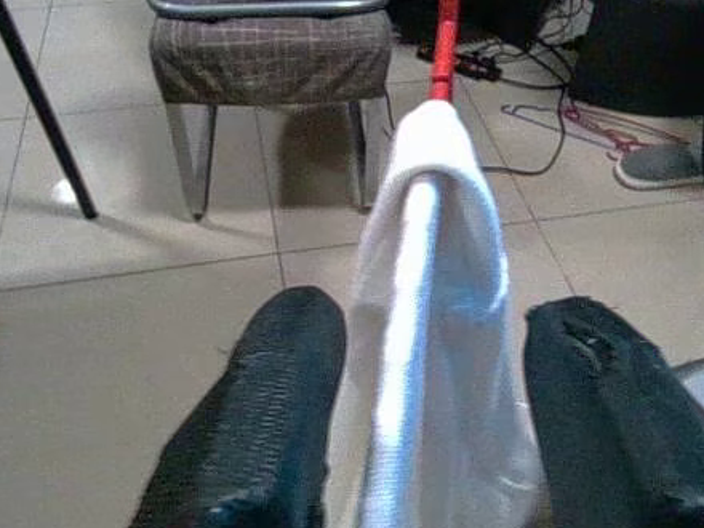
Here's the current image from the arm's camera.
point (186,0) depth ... 111.0 centimeters
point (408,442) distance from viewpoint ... 9.0 centimeters
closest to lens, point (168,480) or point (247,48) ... Point (168,480)
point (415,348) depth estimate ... 10.4 centimeters
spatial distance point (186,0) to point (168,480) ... 117.5 centimeters
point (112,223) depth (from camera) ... 136.1 centimeters
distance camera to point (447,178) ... 12.4 centimeters
